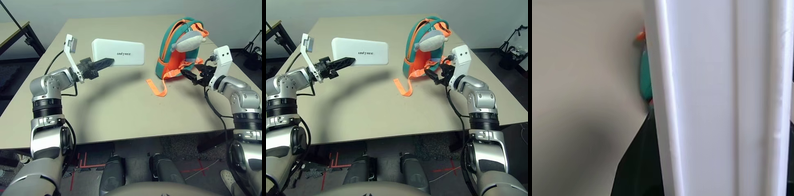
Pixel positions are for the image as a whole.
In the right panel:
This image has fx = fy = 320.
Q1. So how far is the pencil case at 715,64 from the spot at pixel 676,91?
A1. 0.4 inches

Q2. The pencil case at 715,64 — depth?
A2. 2.3 inches

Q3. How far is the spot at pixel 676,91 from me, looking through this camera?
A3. 2.4 inches

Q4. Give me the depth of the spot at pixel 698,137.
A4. 2.5 inches

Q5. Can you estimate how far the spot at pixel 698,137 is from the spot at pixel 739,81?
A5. 0.6 inches

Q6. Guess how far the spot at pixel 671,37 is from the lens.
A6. 2.3 inches

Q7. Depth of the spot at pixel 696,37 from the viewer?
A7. 2.3 inches

